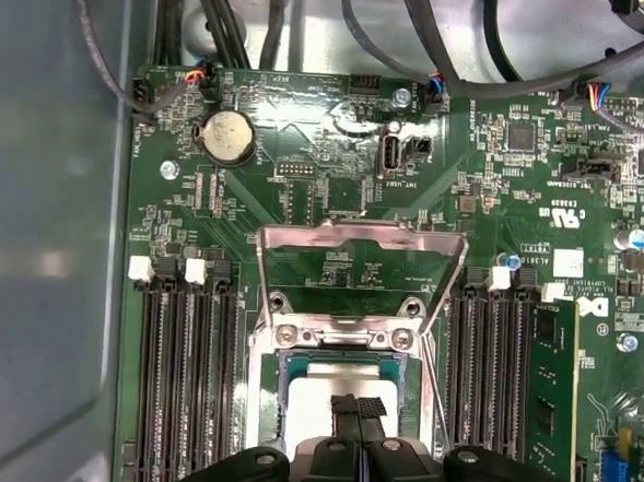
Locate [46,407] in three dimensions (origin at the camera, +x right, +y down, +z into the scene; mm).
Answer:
(-85, 51, 132)

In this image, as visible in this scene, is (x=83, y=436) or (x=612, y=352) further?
(x=612, y=352)

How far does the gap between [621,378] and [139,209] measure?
0.702 ft

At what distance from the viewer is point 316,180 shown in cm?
18.0

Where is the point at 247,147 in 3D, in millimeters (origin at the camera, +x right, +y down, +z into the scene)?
(-30, -37, 173)

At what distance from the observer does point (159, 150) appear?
0.586ft

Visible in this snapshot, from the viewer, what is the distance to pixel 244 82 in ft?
0.593

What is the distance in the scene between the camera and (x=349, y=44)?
0.647ft

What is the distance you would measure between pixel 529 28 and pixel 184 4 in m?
0.160

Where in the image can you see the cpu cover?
[359, 235]

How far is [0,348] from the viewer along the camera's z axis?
0.113m

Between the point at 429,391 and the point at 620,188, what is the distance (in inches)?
4.72

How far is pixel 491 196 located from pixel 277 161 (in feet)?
0.299

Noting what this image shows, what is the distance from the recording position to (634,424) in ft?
0.581

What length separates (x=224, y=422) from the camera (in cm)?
17.3

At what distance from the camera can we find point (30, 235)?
0.123 meters

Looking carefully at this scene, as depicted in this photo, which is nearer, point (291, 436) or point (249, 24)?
point (291, 436)

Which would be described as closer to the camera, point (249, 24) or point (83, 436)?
point (83, 436)
